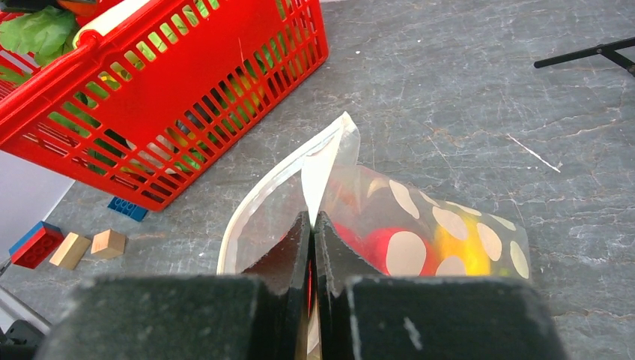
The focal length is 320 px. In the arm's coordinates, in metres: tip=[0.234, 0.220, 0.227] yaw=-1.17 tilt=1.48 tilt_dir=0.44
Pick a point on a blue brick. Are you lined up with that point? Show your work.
Blue brick: pixel (133, 211)
Where the gripper would land if it went straight down: (385, 312)
Offset right in the picture ≈ -0.358 m
Offset up in the picture ≈ 0.162 m
Picture right, in the arm's axes = (cos(yaw), sin(yaw)) = (cos(-1.17), sin(-1.17)) = (0.390, -0.921)
Picture up, in the arm's axes = (-sin(yaw), cos(yaw)) = (0.921, 0.390)
Move = offset right × picture right + offset up × picture up = -0.358 × (0.390, -0.921) + 0.162 × (0.921, 0.390) = (0.010, 0.393) m
Target = tip + move = (0.234, 0.220) + (0.010, 0.393) = (0.244, 0.613) m
Length of the move = √(0.010² + 0.393²) = 0.393 m
Lined up (within 0.02 m)? 0.393 ≥ 0.02, so no
